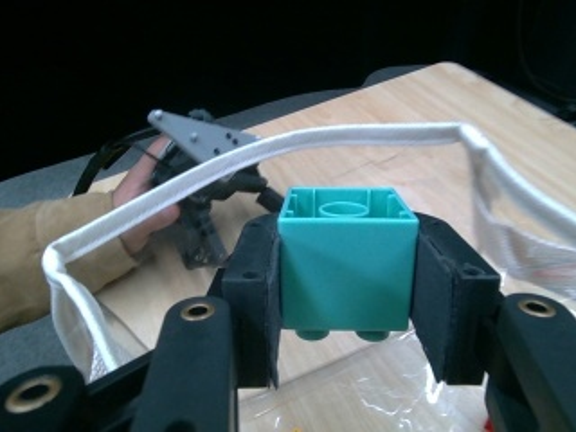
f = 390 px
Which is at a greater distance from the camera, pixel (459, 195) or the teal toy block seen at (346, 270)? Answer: Pixel (459, 195), it's more distant.
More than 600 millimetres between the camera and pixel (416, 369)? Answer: No.
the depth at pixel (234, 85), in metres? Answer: 1.335 metres from the camera.
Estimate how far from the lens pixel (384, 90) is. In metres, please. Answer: It's about 0.568 metres away.
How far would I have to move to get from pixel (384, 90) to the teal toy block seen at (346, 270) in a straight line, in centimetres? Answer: I get 53.2 centimetres.
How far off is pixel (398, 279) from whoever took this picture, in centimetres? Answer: I'd say 9.1 centimetres.
